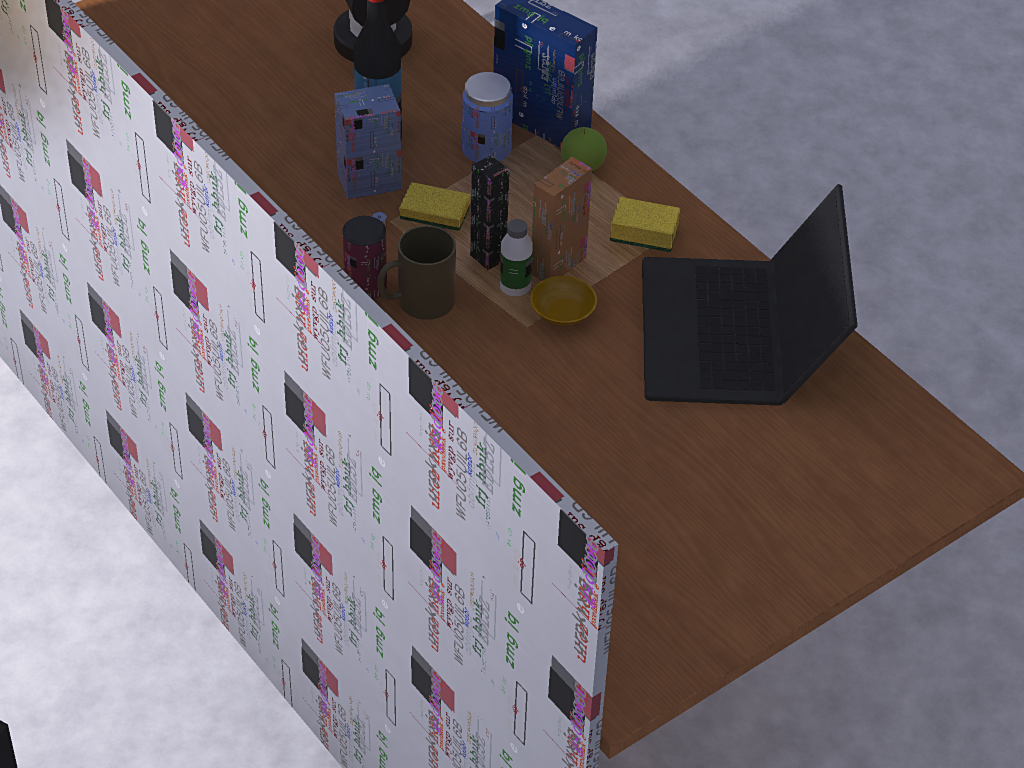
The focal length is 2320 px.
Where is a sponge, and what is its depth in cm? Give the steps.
Position in the image: (435, 206)
Endpoints: (403, 200), (467, 212)
Apparent span = √((467 - 403)² + (212 - 200)²) = 65 px
Physical span ≈ 10.5 cm
Distance from the camera = focal length · physical span / apparent span = 2320 · 10.5 / 65 = 374.8 cm
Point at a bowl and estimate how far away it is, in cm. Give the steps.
Position in the image: (563, 300)
Endpoints: (530, 300), (596, 300)
Apparent span = 596 - 530 = 66 px
Physical span ≈ 10.1 cm
Distance from the camera = focal length · physical span / apparent span = 2320 · 10.1 / 66 = 355.0 cm
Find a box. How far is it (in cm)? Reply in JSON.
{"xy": [488, 210], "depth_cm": 352.4}
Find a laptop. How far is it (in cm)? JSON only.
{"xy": [749, 317], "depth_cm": 354.0}
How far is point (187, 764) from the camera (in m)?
3.789
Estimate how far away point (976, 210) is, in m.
4.779
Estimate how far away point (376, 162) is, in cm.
368.2
